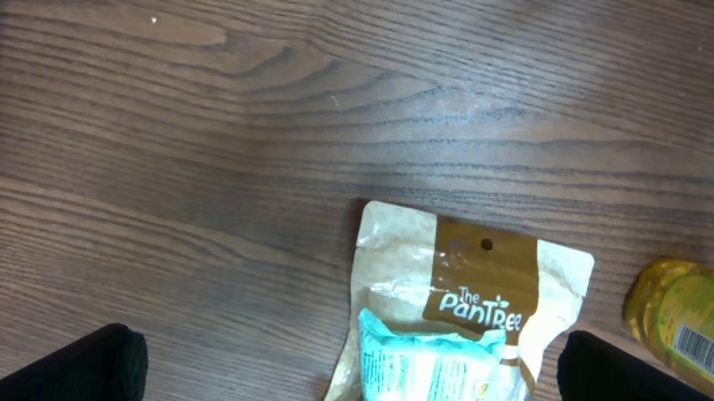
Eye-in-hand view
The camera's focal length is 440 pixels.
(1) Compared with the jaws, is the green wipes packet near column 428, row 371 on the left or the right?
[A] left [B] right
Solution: B
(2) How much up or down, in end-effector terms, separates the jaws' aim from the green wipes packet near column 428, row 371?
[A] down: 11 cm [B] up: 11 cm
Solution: A
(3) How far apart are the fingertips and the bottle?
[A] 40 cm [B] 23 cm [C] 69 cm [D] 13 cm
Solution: B
